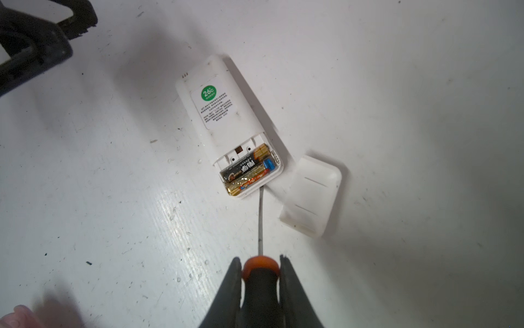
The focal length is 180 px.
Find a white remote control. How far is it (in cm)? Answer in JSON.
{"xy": [224, 113], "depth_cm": 16.1}
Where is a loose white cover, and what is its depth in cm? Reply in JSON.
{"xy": [312, 195], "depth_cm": 15.1}
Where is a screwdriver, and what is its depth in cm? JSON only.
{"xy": [260, 281], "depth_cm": 7.4}
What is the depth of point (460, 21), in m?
0.16
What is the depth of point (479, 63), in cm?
15.3
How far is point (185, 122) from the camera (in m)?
0.19
